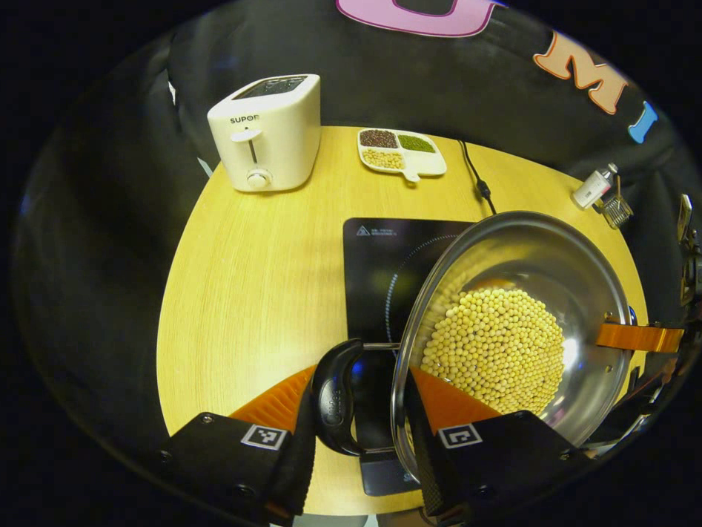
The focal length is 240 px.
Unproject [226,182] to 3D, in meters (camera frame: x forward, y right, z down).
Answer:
(0.332, -0.207, -0.152)

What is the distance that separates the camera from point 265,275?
263 millimetres

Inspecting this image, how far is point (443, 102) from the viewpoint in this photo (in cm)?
35.7

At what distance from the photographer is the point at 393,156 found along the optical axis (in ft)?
1.210

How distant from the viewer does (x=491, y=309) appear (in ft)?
0.610

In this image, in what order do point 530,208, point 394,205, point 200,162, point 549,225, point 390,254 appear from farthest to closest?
point 200,162
point 530,208
point 394,205
point 390,254
point 549,225

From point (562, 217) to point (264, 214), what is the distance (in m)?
0.606

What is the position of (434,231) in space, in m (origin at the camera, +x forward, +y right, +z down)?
(0.246, 0.091, -0.041)

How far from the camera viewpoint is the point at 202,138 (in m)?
0.403

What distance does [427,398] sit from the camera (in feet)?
0.292

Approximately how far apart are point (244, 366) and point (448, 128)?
0.614 m

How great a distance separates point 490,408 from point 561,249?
0.185 meters

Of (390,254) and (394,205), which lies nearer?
(390,254)

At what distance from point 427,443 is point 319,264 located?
0.772 ft

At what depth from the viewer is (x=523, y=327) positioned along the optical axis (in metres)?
0.180

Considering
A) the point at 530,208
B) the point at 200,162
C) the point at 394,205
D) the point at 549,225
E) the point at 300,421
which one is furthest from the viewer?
the point at 200,162

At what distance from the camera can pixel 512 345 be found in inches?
6.77

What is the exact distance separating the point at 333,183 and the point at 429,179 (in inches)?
6.46

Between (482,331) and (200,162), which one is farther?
(200,162)

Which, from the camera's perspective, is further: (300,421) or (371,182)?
(371,182)

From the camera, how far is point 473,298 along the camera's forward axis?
7.47 inches

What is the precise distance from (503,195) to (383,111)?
0.313 m

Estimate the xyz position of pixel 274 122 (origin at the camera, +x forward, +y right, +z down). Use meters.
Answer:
(0.215, -0.089, -0.181)
